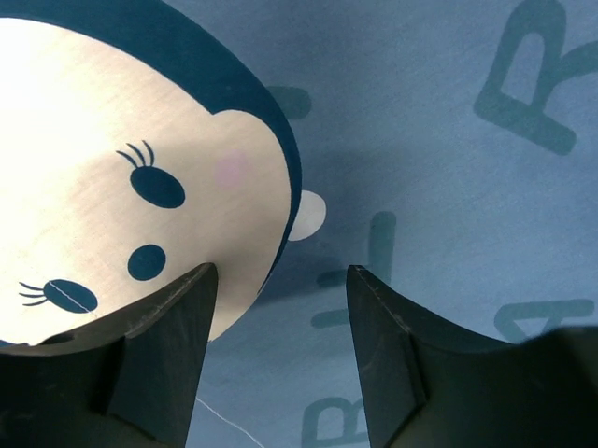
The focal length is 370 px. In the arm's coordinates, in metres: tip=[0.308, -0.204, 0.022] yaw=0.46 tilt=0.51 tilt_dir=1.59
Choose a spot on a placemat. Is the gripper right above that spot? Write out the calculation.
Placemat: at (420, 188)
Going straight down, the gripper lands at: (281, 270)
Error right in the image ≈ 0.056 m
Error up in the image ≈ 0.032 m
Image right, in the arm's axes = (cos(yaw), sin(yaw)) = (cos(0.46), sin(0.46)) = (0.896, 0.444)
Image up, in the arm's axes = (-sin(yaw), cos(yaw)) = (-0.444, 0.896)
Move = error right × image right + error up × image up = 0.056 × (0.896, 0.444) + 0.032 × (-0.444, 0.896) = (0.036, 0.054) m
Goal = tip + move = (0.308, -0.204) + (0.036, 0.054) = (0.344, -0.150) m
Length of the move = √(0.036² + 0.054²) = 0.065 m
Lined up (within 0.02 m)? 0.065 ≥ 0.02, so no
